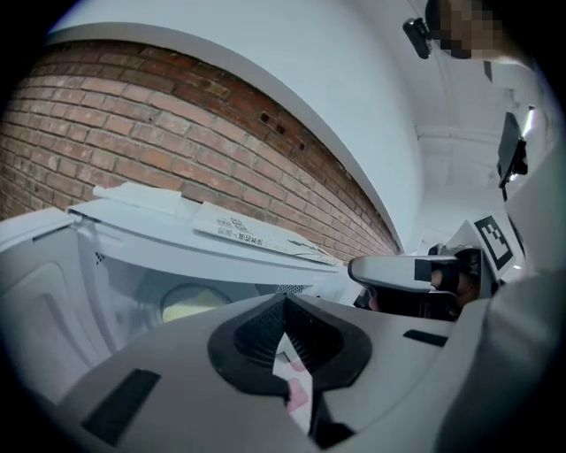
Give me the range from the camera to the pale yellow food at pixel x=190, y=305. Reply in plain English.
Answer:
The pale yellow food at pixel x=190, y=305 sits about 201 millimeters away.
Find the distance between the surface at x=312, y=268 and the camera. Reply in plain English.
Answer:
Looks like 185 millimeters.
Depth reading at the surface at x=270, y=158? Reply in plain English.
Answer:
About 472 millimeters from the camera.
